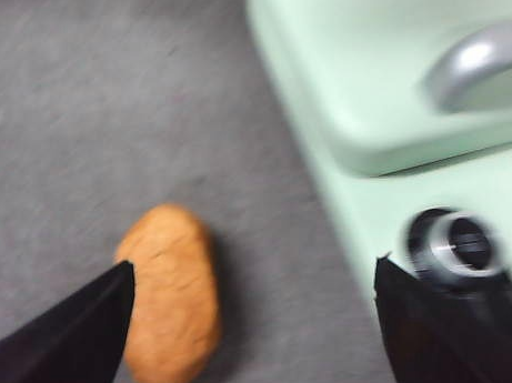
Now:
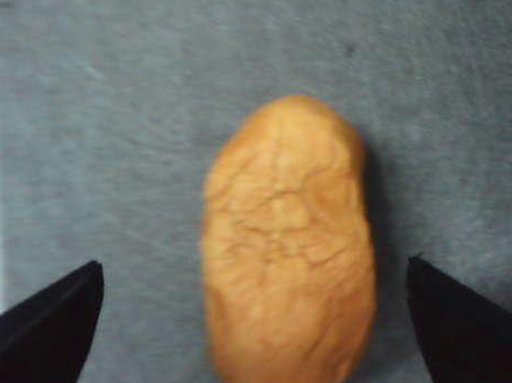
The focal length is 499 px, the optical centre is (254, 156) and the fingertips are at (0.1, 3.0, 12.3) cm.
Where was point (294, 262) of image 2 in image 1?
[168, 288]
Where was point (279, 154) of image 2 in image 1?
[157, 233]
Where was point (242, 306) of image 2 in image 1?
[141, 315]
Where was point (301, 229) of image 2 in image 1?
[171, 271]
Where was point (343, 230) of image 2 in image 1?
[194, 268]
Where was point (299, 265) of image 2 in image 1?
[171, 290]
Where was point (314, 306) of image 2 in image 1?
[182, 310]
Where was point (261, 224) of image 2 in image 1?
[149, 271]
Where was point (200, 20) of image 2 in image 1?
[105, 170]
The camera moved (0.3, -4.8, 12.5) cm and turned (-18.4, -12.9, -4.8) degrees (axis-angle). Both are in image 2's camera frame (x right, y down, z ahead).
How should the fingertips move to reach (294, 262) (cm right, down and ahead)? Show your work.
In image 1: (168, 288)
Lens distortion: small
Without the rotation = (168, 288) rotated by (18.4, 12.9, 4.8) degrees = (279, 121)
Shift in y = 121 - 262 = -141 px
Pixels from centre = 121 - 156 = -35 px
Depth = (focal length × move down - pixels from centre × move ahead) / shift = (499 × (-4.8) - (-35) × 12.5) / (-141) = (-2395.2 - (-437.5)) / (-141) = -1957.7 / (-141) = 13.9 cm
Right of the camera = (x - centre x) × depth / focal length = (294 - 254) × 13.9 / 499 = 1.1 cm
Down from the camera = (y - centre y) × depth / focal length = (262 - 156) × 13.9 / 499 = 3.0 cm
Offset = (right, down, depth) - fingertips = (1.1, 3.0, 13.9) - (0.1, 3.0, 12.3) = (1.0, 0.0, 1.6) cm
Between the fingers? maybe
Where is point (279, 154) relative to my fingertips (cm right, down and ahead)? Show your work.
In image 1: (157, 233)
Lens distortion: small
Without the rotation = (157, 233) rotated by (18.4, 12.9, 4.8) degrees = (272, 67)
Shift in y = 67 - 154 = -87 px
Pixels from centre = 67 - 156 = -89 px
Depth = (focal length × move down - pixels from centre × move ahead) / shift = (499 × (-4.8) - (-89) × 12.5) / (-87) = (-2395.2 - (-1112.5)) / (-87) = -1282.7 / (-87) = 14.7 cm
Right of the camera = (x - centre x) × depth / focal length = (279 - 254) × 14.7 / 499 = 0.7 cm
Down from the camera = (y - centre y) × depth / focal length = (154 - 156) × 14.7 / 499 = -0.1 cm
Offset = (right, down, depth) - fingertips = (0.7, -0.1, 14.7) - (0.1, 3.0, 12.3) = (0.6, -3.1, 2.4) cm
Between the fingers? no
